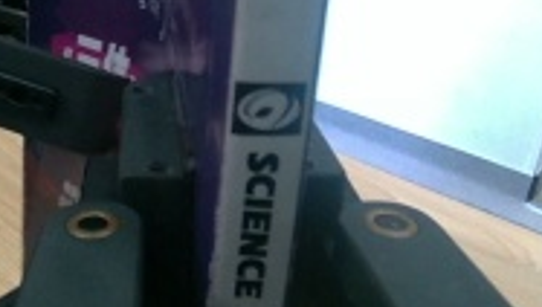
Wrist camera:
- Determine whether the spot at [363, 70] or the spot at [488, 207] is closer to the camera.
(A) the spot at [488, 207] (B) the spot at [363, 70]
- A
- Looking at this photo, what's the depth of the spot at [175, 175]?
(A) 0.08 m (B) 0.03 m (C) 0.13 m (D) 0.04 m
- A
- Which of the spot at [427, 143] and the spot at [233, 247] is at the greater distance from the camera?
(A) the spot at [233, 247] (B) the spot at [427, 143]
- B
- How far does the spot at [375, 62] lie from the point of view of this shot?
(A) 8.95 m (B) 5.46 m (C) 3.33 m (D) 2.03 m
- D
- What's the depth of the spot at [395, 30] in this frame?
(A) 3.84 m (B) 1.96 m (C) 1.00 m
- B
